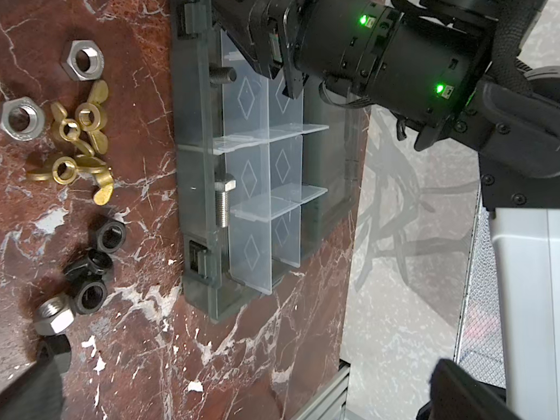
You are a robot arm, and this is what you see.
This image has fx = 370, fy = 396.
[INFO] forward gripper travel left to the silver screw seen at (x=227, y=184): 23 cm
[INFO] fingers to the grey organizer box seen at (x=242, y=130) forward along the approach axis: 28 cm
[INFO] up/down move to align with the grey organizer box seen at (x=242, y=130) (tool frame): down 4 cm
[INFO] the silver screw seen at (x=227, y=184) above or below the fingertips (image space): above
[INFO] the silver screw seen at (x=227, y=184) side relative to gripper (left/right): left
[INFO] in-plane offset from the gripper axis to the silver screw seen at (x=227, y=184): left 2 cm, then down 7 cm
